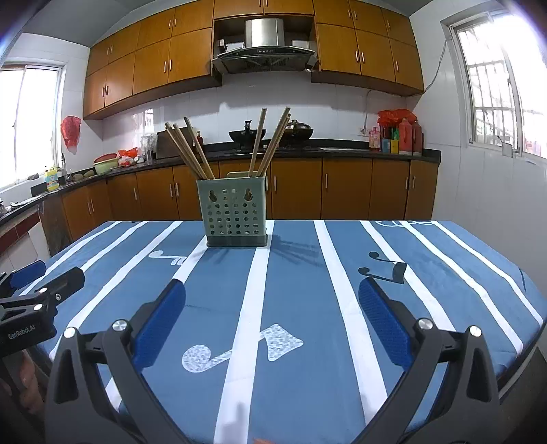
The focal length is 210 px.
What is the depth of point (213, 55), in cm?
134.4
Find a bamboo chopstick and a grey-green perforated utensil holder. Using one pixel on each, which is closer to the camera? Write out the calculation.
Bamboo chopstick: at (183, 142), depth: about 32.6 cm
Grey-green perforated utensil holder: at (232, 204), depth: about 40.1 cm
Compare the depths: 32.6 < 40.1
Answer: bamboo chopstick
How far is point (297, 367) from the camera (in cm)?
17.9
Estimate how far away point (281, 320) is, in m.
0.245
